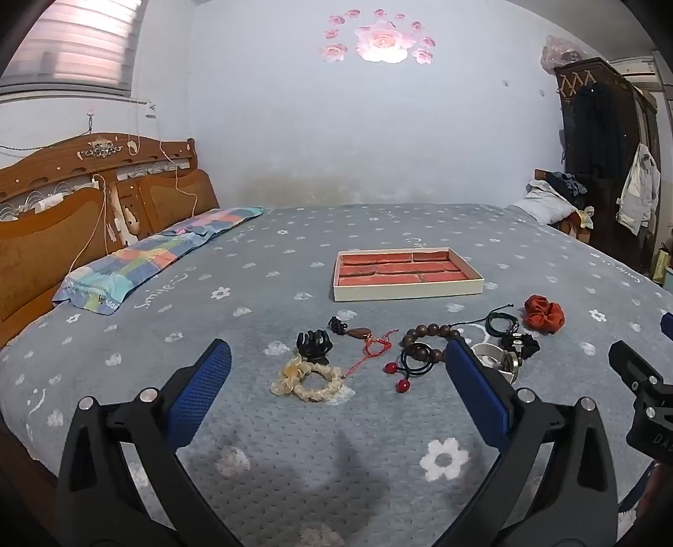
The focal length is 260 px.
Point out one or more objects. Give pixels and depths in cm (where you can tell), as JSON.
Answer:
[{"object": "bed", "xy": [280, 449], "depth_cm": 21.7}, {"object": "varnished wooden headboard", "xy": [55, 219]}]

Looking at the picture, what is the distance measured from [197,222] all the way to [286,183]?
2.501ft

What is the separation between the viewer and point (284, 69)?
1.422 metres

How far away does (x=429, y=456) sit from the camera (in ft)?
0.634

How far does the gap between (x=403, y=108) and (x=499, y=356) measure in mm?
1733

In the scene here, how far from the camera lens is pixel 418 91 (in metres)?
1.446

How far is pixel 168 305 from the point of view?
524 mm

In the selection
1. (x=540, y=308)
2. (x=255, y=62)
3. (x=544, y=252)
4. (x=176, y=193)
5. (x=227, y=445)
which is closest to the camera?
(x=227, y=445)

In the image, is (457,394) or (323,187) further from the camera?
(323,187)

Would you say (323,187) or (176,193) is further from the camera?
(323,187)

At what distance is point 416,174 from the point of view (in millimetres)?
1677

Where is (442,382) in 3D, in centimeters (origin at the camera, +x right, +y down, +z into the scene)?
(13.5, 14.4, 28.8)

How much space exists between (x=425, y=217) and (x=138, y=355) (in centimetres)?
130.7

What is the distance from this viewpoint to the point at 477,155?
1.577 meters

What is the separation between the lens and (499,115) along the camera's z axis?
1.433 m

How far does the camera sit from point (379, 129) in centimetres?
157.6

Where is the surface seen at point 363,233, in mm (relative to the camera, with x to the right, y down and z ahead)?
(109, -141, 1048)

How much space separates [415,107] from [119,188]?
1.855 metres
